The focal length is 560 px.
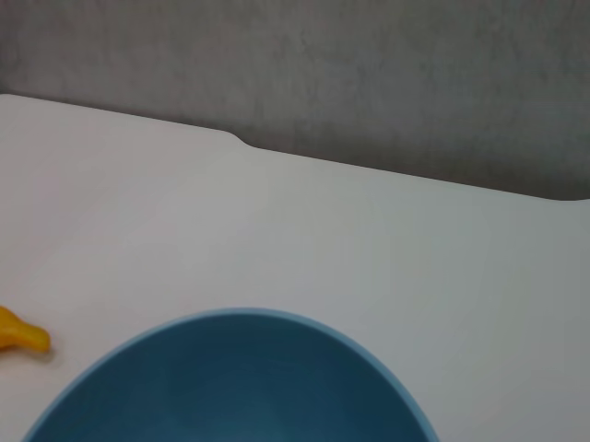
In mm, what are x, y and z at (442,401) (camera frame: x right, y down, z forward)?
(81, 102, 320)

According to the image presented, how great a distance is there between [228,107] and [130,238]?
22.5 centimetres

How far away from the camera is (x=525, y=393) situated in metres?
0.322

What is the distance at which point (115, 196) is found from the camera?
53.5 centimetres

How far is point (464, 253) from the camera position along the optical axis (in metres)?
0.434

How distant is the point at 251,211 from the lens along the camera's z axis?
501 millimetres

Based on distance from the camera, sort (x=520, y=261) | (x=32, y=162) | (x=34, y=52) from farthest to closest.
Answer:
(x=34, y=52), (x=32, y=162), (x=520, y=261)

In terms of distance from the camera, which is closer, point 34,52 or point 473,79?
point 473,79

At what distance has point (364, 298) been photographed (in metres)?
0.395

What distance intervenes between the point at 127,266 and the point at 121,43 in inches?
13.08

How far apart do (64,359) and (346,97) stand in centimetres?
34.9

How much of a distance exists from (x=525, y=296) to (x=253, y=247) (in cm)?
20.7

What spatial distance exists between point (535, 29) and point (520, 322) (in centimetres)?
23.1

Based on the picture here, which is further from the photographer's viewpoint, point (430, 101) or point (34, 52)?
point (34, 52)

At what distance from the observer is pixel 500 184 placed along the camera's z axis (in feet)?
1.745

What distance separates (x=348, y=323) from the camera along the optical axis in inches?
14.78

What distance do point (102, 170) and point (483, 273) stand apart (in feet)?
1.280

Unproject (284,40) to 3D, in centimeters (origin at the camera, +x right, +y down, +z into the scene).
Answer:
(-1.7, -17.9, 55.0)

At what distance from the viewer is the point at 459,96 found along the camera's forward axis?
1.638 ft

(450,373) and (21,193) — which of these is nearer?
(450,373)

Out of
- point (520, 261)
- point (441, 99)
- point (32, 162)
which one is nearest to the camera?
point (520, 261)

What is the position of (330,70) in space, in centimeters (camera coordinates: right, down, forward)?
(2.8, -14.9, 54.6)

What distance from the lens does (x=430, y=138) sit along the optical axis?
0.538 metres
